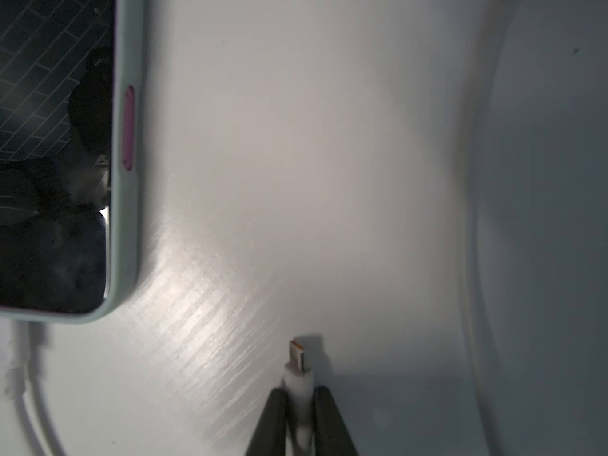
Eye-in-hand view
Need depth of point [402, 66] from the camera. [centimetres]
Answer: Roughly 8.6 cm from the viewpoint.
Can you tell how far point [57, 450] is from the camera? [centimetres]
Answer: Looks like 9.5 cm.
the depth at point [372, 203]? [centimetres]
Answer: 9.0 cm, roughly.
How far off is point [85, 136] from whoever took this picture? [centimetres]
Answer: It's 7.9 cm away.
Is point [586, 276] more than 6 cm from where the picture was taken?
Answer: yes
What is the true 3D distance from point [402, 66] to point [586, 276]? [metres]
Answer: I'd say 0.080 m.
